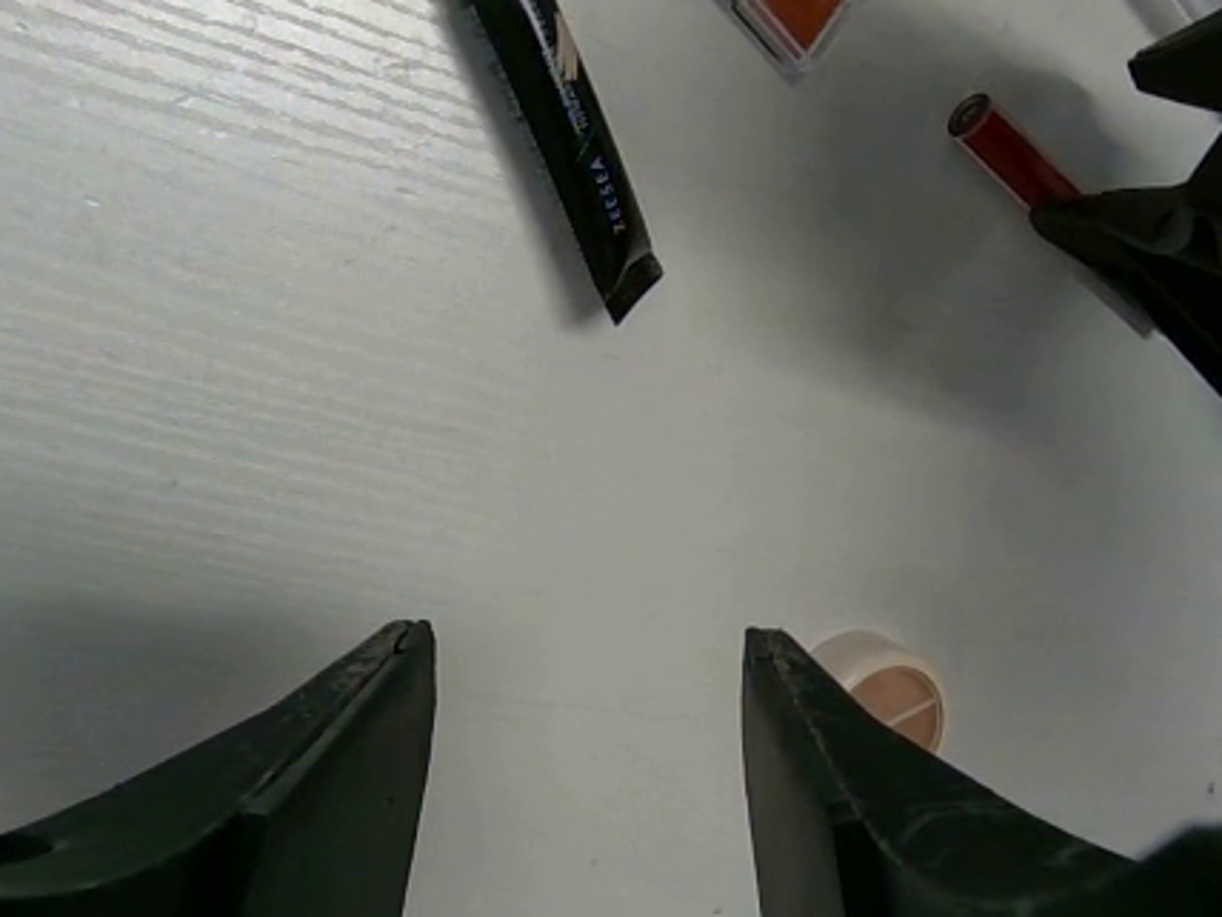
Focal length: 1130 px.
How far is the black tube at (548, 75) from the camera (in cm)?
23.9
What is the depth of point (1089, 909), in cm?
4.1
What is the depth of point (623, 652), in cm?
28.6
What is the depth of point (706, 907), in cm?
31.8
